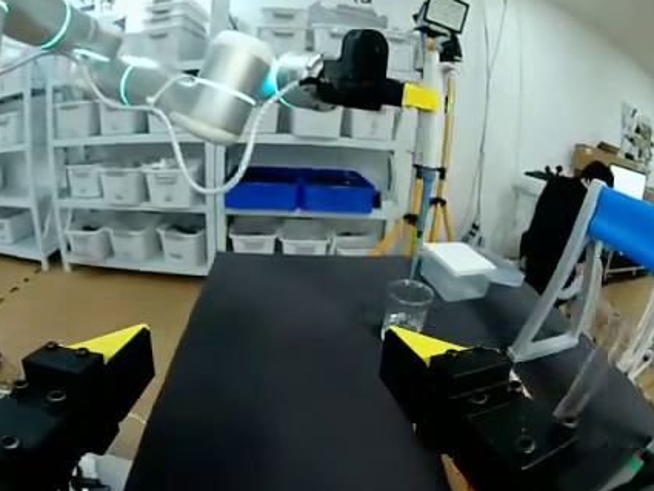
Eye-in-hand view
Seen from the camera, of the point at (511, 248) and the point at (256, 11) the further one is the point at (511, 248).
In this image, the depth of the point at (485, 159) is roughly 243 cm.
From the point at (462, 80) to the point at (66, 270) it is 335 cm.
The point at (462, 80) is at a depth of 217 cm.
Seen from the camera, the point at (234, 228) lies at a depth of 204 cm.
